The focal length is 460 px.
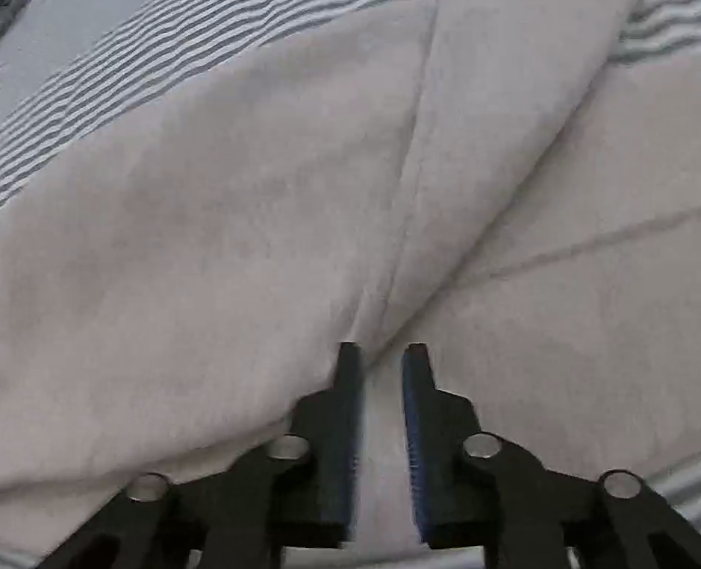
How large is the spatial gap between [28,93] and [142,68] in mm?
235

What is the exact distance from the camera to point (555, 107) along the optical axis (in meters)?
0.173

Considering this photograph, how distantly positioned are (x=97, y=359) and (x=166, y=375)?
0.047 metres

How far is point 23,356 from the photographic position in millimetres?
206

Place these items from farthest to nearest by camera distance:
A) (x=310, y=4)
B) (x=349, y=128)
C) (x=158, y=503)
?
(x=310, y=4), (x=349, y=128), (x=158, y=503)

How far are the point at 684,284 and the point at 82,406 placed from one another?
0.871 ft

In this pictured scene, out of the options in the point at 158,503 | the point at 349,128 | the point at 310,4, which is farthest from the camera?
the point at 310,4

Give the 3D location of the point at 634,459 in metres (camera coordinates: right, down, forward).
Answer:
(0.100, 0.066, 0.134)

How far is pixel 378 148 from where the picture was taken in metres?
0.187

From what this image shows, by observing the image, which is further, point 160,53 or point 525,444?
point 160,53

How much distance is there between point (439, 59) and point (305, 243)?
0.364ft

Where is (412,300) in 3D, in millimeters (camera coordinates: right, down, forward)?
(22, 6, 162)

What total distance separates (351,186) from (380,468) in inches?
4.32

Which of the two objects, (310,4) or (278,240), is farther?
(310,4)

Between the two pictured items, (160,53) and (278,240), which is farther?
(160,53)

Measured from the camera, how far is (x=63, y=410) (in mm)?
190

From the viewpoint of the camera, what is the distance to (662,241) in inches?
5.79

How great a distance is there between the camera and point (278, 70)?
217 millimetres

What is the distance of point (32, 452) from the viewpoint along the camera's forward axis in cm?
18.6

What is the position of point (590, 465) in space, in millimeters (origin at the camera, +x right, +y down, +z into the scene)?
(82, 66, 136)

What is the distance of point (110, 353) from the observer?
19.2cm

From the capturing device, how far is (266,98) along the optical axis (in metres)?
0.212

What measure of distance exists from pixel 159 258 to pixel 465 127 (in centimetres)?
14.9
